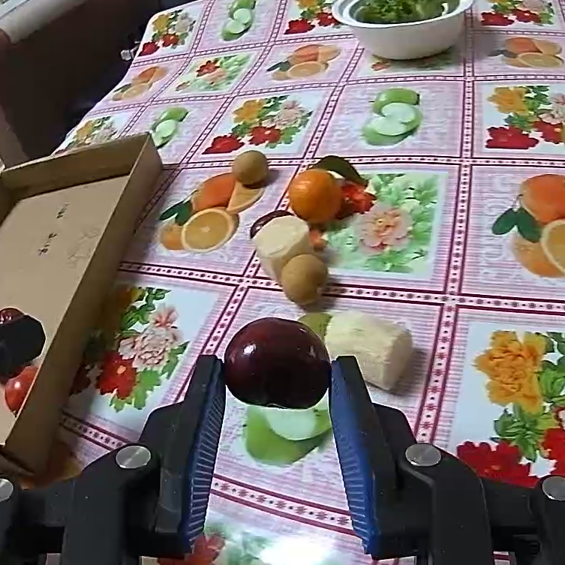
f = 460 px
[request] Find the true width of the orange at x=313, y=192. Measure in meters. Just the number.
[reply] 0.033
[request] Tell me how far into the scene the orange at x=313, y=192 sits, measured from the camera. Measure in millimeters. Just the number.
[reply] 284
